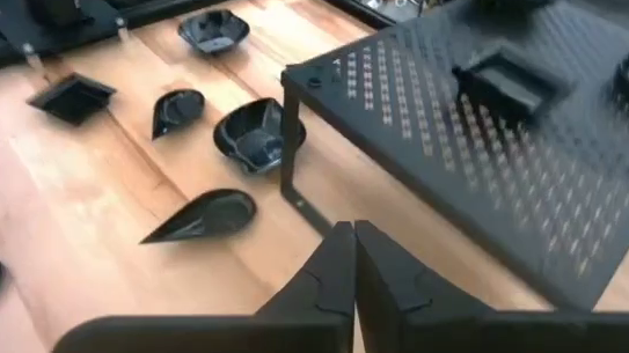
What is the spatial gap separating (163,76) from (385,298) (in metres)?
0.45

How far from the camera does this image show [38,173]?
345 mm

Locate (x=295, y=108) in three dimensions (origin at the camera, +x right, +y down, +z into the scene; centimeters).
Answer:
(-1.3, -5.0, 27.4)

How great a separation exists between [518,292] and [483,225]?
0.18 meters

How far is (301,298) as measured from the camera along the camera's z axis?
0.205 ft

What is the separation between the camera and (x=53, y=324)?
265 mm

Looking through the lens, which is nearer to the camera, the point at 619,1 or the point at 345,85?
the point at 345,85

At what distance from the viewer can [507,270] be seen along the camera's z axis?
18.2cm

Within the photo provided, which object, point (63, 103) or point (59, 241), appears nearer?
point (59, 241)

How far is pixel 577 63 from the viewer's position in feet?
1.00

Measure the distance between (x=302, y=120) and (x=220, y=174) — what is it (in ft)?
0.38

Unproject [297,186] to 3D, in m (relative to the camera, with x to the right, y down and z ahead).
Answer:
(-0.017, 0.010, 0.367)

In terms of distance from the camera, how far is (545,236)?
186mm

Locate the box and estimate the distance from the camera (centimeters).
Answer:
(512,85), 24.7 centimeters

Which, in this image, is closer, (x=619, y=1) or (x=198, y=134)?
(x=198, y=134)

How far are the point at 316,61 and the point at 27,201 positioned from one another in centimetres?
27.7

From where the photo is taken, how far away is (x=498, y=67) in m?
0.26

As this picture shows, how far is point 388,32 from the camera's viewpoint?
30.0cm
